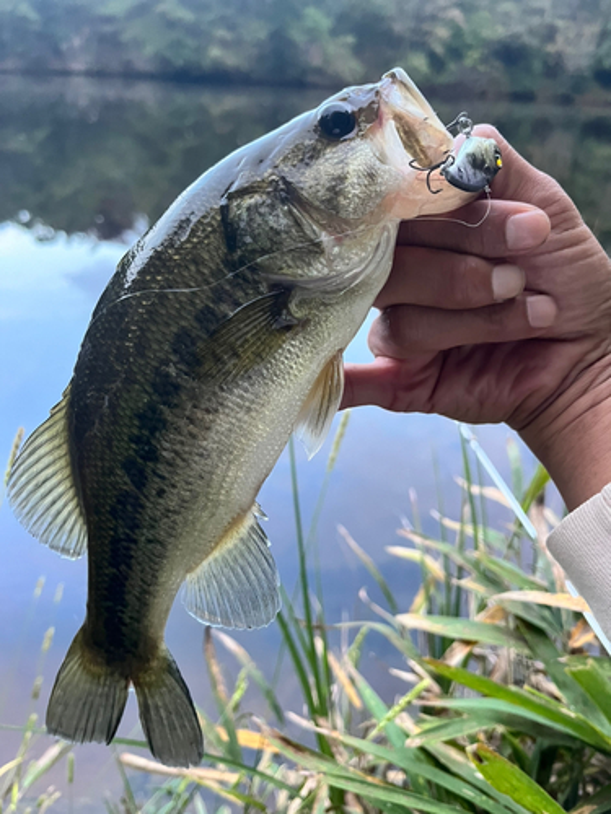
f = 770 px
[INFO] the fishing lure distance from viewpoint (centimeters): 26.8
